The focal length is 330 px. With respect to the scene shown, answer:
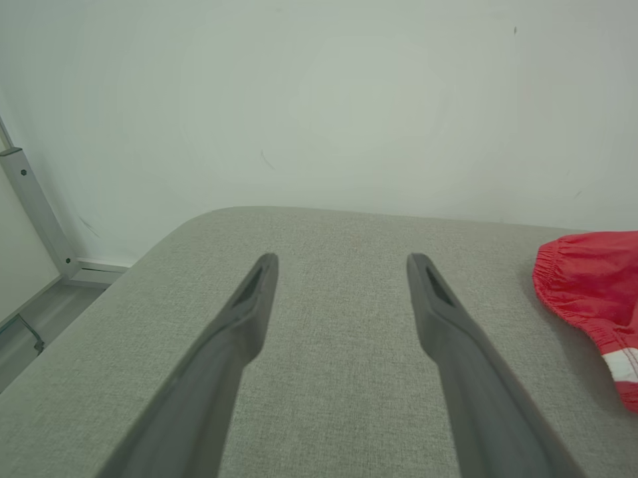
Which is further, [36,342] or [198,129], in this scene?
[36,342]

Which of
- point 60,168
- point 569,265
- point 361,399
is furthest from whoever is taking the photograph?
point 60,168

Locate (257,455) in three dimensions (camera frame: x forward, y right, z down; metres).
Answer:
(0.192, -0.036, 0.126)

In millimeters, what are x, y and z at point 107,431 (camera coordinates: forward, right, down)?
(210, -134, 122)

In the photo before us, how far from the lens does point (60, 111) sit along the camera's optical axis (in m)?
0.619

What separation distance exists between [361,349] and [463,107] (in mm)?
429

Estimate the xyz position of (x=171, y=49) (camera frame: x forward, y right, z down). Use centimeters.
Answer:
(52.8, -24.3, -31.1)

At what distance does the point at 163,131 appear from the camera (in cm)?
60.3

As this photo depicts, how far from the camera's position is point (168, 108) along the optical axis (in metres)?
0.579

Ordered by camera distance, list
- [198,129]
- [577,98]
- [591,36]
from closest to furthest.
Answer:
1. [591,36]
2. [577,98]
3. [198,129]

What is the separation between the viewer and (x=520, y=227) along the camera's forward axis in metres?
0.413

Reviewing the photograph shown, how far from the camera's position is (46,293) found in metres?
0.761

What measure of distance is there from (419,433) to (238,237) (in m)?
0.287

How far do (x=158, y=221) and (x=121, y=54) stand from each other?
32.0 cm

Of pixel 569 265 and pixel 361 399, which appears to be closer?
pixel 361 399

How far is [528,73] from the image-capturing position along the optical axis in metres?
0.454

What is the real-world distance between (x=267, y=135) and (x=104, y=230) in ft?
1.503

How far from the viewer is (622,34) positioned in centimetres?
40.7

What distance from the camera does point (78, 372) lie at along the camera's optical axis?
0.251 metres

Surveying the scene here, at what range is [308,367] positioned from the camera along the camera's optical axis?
9.22 inches

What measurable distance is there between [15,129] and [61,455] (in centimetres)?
70.8

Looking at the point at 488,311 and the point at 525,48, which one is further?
the point at 525,48

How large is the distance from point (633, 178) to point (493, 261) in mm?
402
